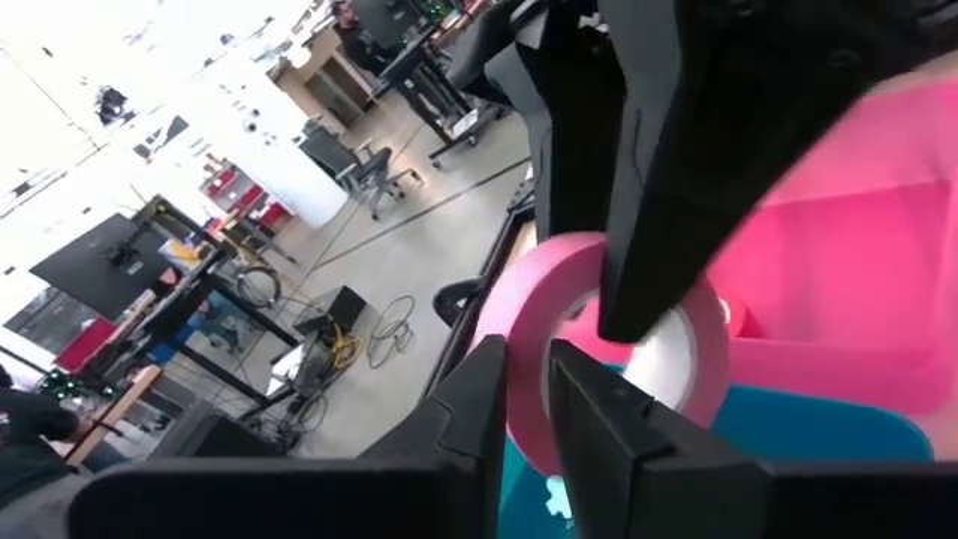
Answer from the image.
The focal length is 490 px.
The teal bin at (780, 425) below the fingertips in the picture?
Yes.

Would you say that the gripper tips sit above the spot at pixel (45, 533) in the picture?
Yes.

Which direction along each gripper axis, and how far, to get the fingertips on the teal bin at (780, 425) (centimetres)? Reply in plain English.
In the end effector's own frame, reaching the teal bin at (780, 425) takes a move of 13.0 cm to the right, 8.9 cm down and 9.3 cm forward.

